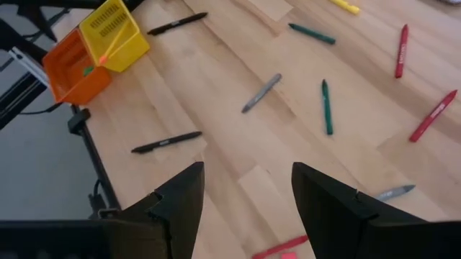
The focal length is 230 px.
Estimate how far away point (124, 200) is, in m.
0.419
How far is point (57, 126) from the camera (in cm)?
176.1
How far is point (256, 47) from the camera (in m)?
0.422
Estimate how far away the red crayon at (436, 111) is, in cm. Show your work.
Real size ~ 8.8 cm
Edges: (411, 140), (455, 90)
Size in pixels = sqrt((455 - 411)**2 + (140 - 90)**2) = 67 px
Distance = focal length * real size / size in pixels = 230 * 8.8 / 67 = 30.2 cm
